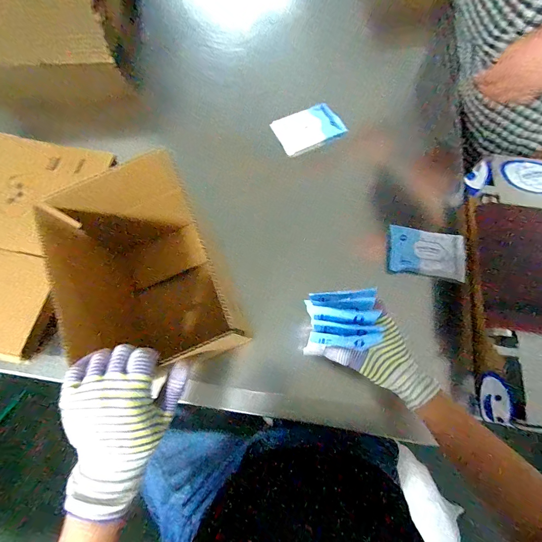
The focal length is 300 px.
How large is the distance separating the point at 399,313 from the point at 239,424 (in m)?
0.382

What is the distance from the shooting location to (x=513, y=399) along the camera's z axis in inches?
16.68

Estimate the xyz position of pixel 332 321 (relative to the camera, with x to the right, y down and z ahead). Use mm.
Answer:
(78, 64, 383)

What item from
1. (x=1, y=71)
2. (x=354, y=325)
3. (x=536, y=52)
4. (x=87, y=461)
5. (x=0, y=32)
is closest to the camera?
(x=87, y=461)

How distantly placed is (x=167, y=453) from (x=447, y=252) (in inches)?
25.10

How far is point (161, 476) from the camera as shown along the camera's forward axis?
551 millimetres

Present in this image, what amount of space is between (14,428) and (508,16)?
7.291 ft

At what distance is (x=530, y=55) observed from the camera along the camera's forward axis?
50.2 centimetres

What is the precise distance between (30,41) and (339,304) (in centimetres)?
95.4

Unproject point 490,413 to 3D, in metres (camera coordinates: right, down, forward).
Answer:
(0.329, 0.214, 0.456)

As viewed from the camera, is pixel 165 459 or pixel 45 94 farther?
pixel 45 94

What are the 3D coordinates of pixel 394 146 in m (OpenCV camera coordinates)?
(0.386, -0.388, 0.947)

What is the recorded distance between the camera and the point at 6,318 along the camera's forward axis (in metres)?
0.506

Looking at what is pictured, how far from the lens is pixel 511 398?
42.6 cm

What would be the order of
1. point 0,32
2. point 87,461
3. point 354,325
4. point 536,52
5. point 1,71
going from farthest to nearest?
1. point 1,71
2. point 0,32
3. point 536,52
4. point 354,325
5. point 87,461

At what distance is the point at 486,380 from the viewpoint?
47.5cm

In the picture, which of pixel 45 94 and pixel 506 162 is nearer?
pixel 506 162

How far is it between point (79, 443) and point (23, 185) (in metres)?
0.502

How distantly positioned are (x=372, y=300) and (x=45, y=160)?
0.628 meters

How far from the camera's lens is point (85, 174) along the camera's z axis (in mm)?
595

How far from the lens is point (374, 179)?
102.5 cm

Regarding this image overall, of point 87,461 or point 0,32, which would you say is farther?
point 0,32

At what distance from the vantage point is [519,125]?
62.1cm
